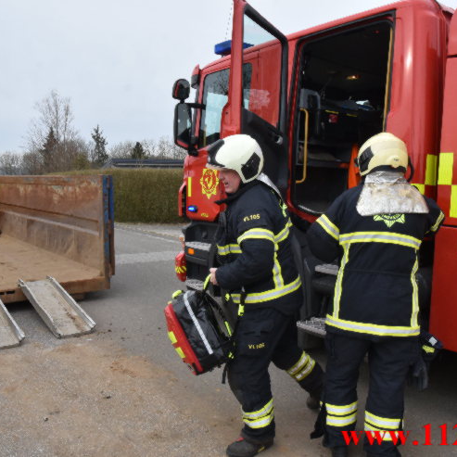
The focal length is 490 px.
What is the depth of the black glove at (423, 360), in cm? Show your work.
Edge pixels: (432, 334), (415, 387)
Real size ≈ 28.7 cm
Size in the image = √((432 − 415)² + (387 − 334)²) = 56 px
Depth = focal length × real size ÷ size in the image = 490 × 28.7 ÷ 56 = 251.1 cm
